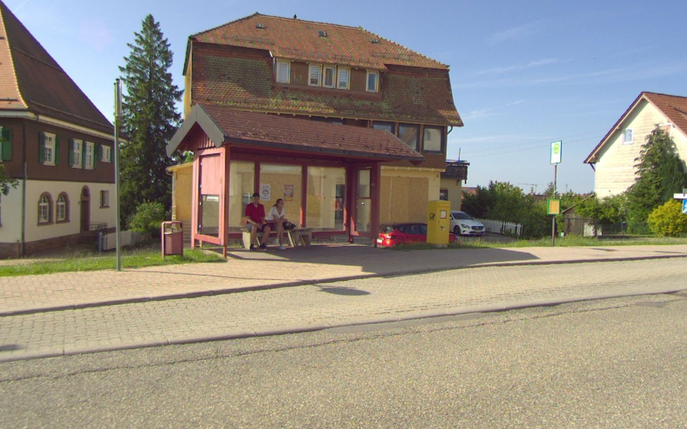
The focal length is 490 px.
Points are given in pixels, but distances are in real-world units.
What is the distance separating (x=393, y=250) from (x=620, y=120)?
4154 cm

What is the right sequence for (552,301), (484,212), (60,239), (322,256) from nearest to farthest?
(552,301)
(322,256)
(60,239)
(484,212)

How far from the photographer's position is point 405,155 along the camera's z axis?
12560mm

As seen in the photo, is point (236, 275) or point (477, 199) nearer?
point (236, 275)

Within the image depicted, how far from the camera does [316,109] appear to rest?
2634cm

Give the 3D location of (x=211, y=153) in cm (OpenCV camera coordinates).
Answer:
(-295, -131, 1068)

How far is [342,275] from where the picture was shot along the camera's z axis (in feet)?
30.1

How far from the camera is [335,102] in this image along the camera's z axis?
27097mm

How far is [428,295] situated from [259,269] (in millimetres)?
3171

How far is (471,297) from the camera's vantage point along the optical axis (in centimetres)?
802

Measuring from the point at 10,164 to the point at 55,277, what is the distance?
23.9 m

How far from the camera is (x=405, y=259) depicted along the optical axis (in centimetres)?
1120

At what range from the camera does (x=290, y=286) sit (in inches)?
321

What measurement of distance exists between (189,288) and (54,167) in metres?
28.2

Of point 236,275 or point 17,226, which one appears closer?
point 236,275

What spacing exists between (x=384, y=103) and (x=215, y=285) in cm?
2243

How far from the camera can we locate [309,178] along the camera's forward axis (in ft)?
89.6

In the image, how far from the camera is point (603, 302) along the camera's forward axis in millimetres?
8292

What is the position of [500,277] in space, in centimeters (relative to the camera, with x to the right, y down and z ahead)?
(308, 119, 999)

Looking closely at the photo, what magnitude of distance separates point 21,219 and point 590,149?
47.0m

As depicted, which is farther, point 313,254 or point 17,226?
point 17,226

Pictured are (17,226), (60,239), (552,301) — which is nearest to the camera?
(552,301)

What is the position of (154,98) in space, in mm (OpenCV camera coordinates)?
(-21115, -12495, 52749)
